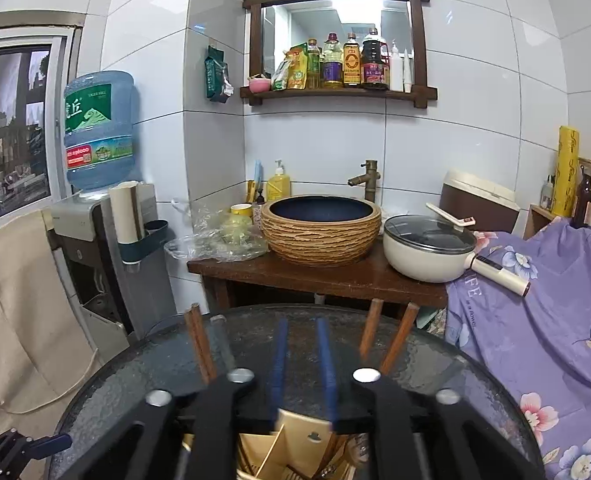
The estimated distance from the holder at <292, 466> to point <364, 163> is 40.0in.
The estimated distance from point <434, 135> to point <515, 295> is 26.4in.
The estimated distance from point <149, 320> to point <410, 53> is 56.6in.
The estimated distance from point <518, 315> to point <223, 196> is 42.1in.
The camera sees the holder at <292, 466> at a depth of 8.6in.
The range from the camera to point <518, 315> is 19.4in.
